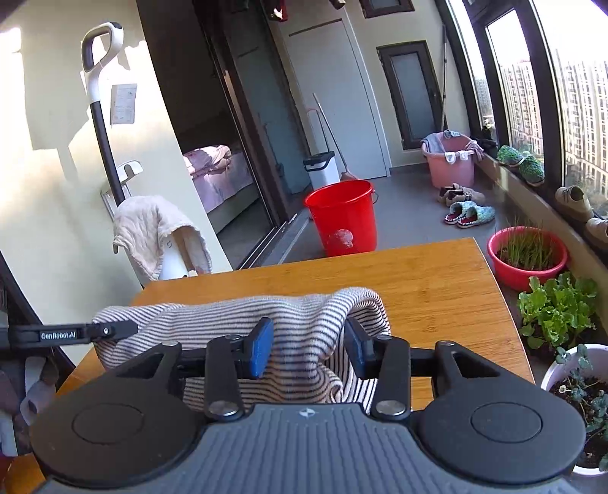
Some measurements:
(1) How far back from the lens is the table located at (436, 274) (meters)? Just the number. Answer absent if you can't see it.
Solution: 0.30
(2) Tell me the distance between the camera and pixel (171, 72). (in meters) Just the number.
Solution: 1.32
(3) Can you tell how far pixel (507, 126) is from the camera (meters)? Just the number.
Solution: 1.29
(4) Camera distance of the pink basin located at (451, 173) (meters)? Just the number. Answer absent if you can't see it.
Solution: 1.66
(5) Where in the image can you see a red bucket? Answer absent if you can't see it.
Solution: (342, 216)
